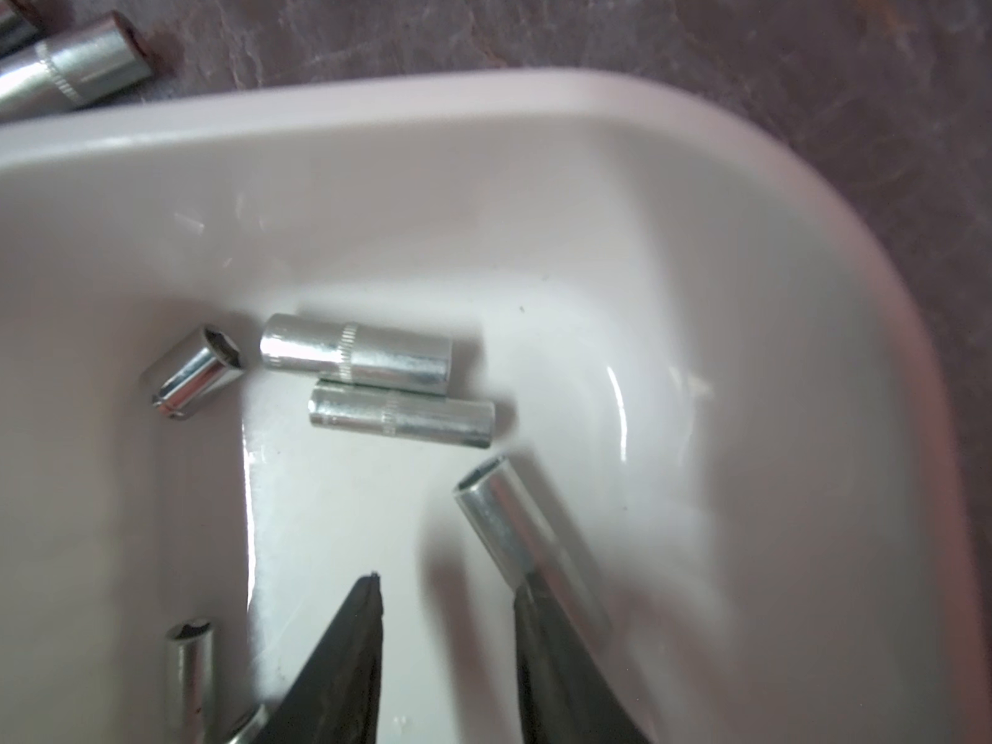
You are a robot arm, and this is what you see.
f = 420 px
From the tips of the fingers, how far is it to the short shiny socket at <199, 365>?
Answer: approx 3.2 inches
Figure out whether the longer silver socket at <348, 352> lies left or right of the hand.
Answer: Left, as far as I can tell.
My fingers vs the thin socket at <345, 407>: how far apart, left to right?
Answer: Approximately 1.0 inches left.
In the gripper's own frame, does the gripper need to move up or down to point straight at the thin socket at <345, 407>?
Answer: It's up.
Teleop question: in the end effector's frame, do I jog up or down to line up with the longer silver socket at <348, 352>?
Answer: Shift up.
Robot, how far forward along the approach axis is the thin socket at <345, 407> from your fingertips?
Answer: About 1.2 inches, forward only.
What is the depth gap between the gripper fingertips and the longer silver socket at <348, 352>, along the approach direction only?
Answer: 1.4 inches along the approach axis.
